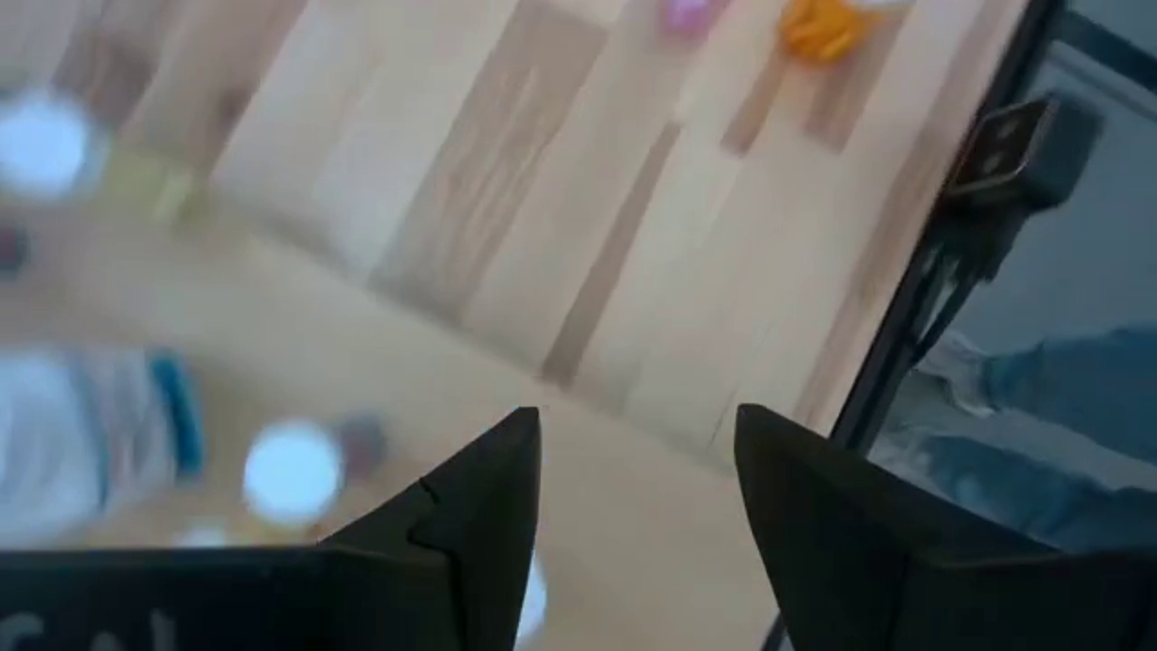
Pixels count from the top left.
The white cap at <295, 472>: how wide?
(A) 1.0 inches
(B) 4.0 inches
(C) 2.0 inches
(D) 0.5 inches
A
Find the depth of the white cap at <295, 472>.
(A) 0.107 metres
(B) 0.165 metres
B
